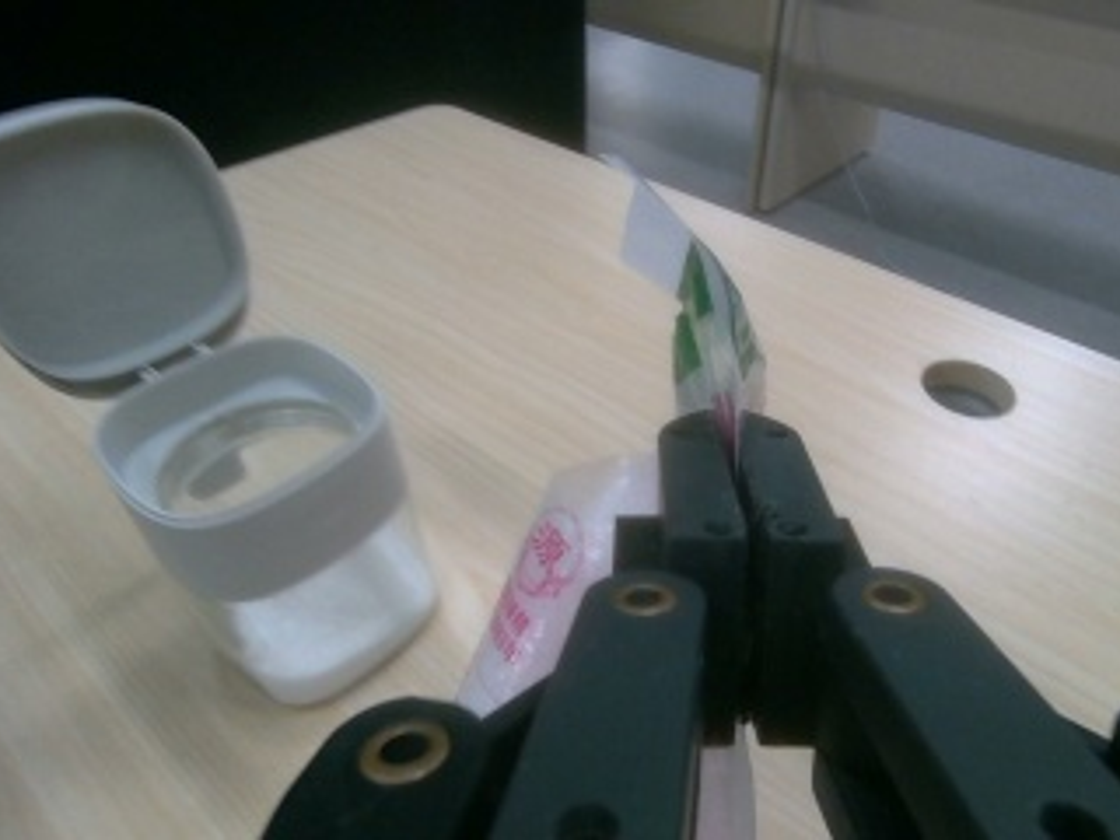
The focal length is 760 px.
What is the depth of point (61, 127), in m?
0.203
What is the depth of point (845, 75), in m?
1.720
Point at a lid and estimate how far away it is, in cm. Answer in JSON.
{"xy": [71, 201], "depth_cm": 21.1}
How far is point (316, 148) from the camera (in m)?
0.625
